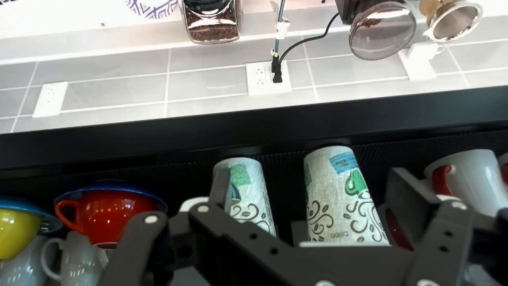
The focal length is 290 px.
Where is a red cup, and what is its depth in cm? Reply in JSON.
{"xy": [106, 207], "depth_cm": 35.1}
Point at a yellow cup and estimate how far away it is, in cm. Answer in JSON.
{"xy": [20, 223], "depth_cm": 37.9}
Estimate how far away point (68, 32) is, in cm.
90.9
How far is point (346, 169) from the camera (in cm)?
31.1
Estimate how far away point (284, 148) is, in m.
0.329
